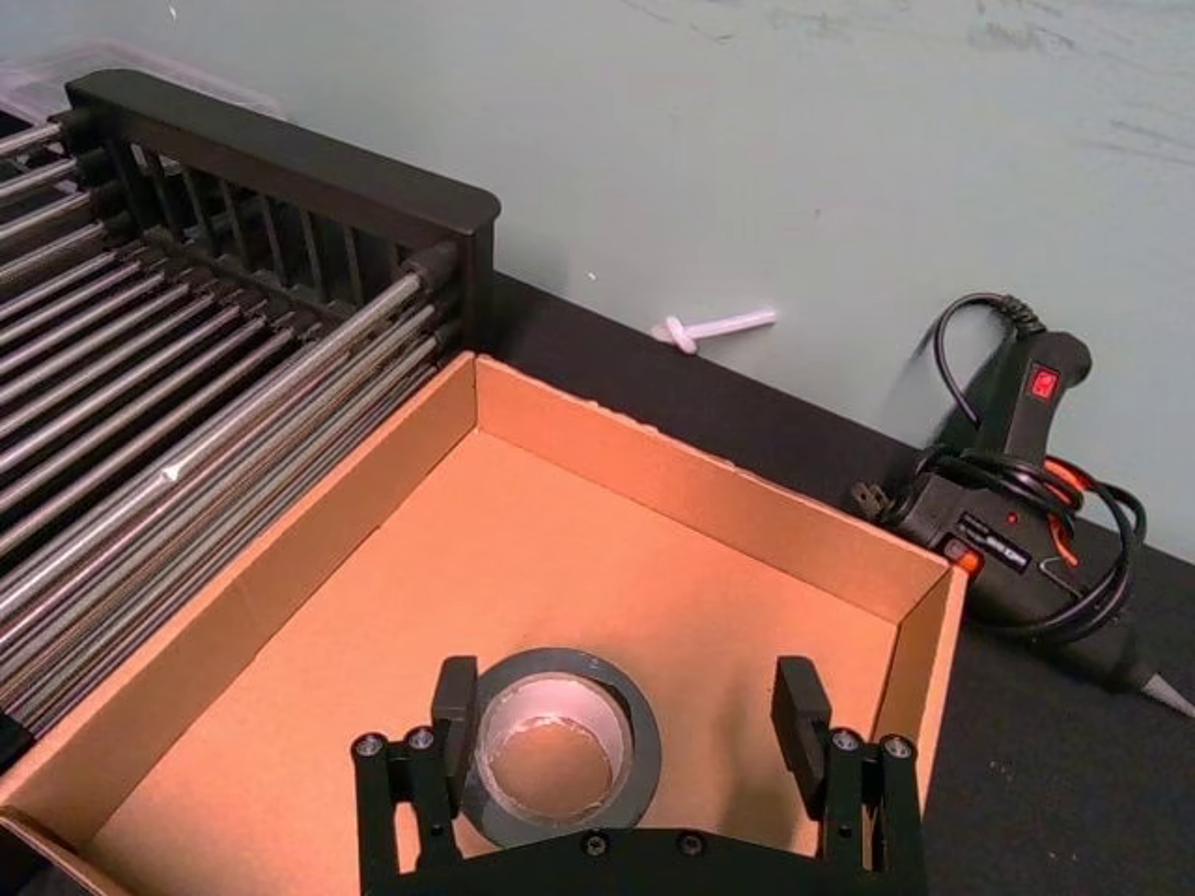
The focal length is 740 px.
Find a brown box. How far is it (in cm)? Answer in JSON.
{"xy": [512, 518], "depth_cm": 28.8}
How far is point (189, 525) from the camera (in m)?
0.203
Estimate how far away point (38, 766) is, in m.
0.174
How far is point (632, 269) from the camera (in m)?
0.373
